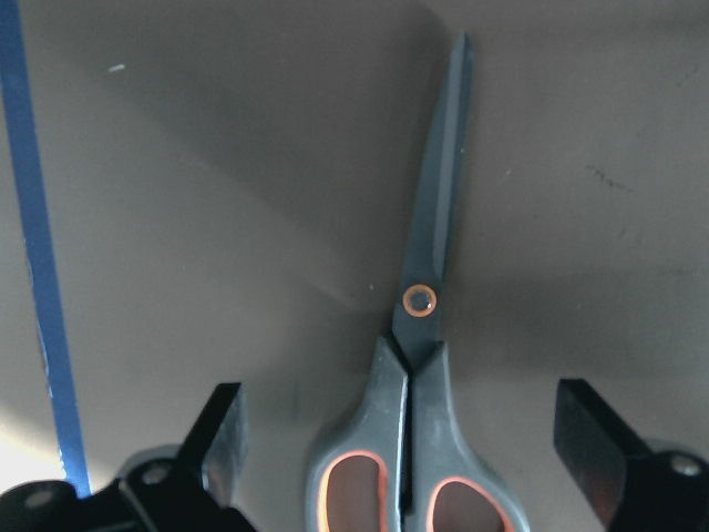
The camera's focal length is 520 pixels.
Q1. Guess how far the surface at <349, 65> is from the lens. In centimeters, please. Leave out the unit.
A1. 15.7

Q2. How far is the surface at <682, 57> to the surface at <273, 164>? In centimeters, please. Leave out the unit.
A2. 12.6

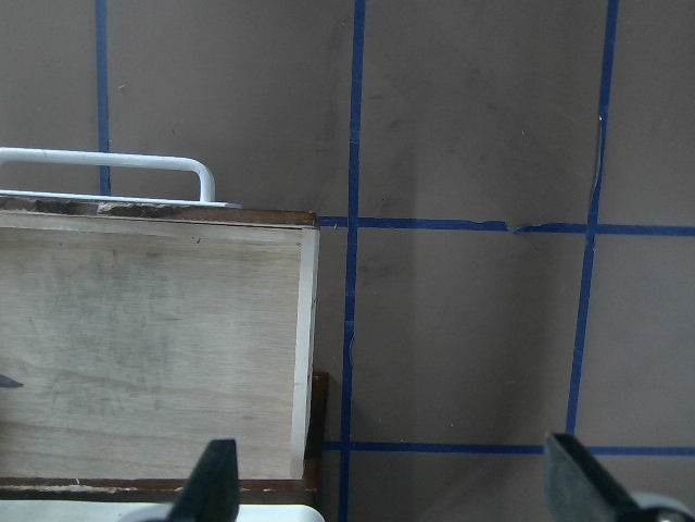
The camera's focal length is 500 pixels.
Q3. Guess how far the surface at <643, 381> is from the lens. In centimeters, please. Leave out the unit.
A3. 51.9

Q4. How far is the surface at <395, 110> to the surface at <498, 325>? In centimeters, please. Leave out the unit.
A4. 23.6

